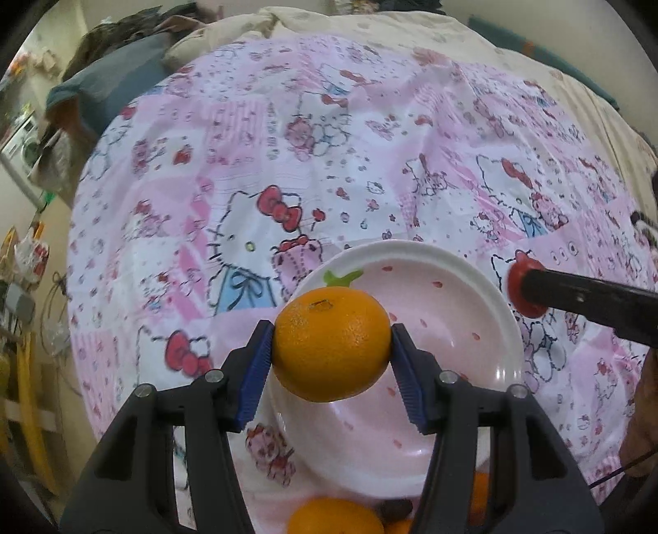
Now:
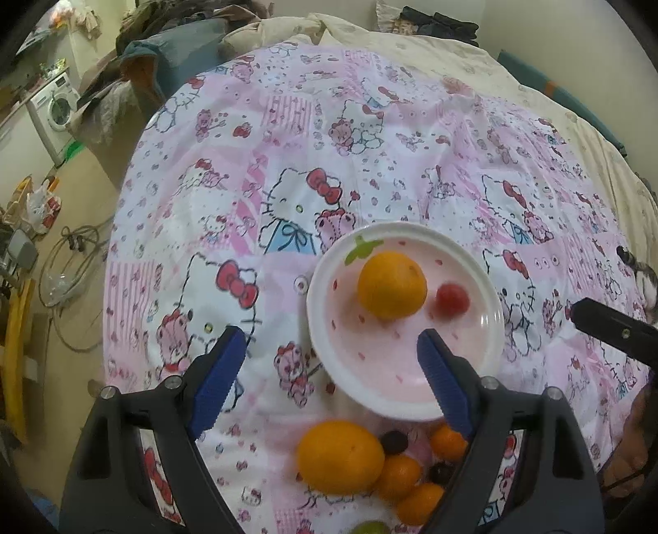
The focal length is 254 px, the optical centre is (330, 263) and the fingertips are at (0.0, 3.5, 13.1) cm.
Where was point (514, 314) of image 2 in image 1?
[534, 333]
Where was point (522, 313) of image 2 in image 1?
[544, 330]
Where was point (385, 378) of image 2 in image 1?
[380, 448]
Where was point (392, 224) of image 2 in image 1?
[371, 246]
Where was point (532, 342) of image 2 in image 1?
[556, 361]
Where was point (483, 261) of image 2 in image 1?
[492, 272]
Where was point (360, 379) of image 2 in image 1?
[346, 458]
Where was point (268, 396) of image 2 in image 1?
[248, 476]
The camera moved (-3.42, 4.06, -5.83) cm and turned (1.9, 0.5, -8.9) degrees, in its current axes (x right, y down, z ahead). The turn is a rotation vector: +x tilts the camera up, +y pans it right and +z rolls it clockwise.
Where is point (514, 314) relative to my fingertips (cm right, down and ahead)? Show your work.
Same point in image 1: (534, 333)
Lens distortion: too large to triangulate
Estimated depth: about 22.6 cm
Right of the camera: about 20.6 cm
Down from the camera: about 5.7 cm
From the fingertips = (right, down, depth) - fingertips = (20.6, 5.7, 22.6) - (0.0, 3.5, 13.1) = (20.6, 2.2, 9.5) cm
Would the fingertips close on that exact spot? no
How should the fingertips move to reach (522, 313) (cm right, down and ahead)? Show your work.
Same point in image 1: (544, 330)
Lens distortion: too large to triangulate
Estimated depth: about 22.5 cm
Right of the camera: about 22.0 cm
Down from the camera: about 5.7 cm
From the fingertips = (right, down, depth) - fingertips = (22.0, 5.7, 22.5) - (0.0, 3.5, 13.1) = (22.0, 2.2, 9.4) cm
Would the fingertips close on that exact spot? no
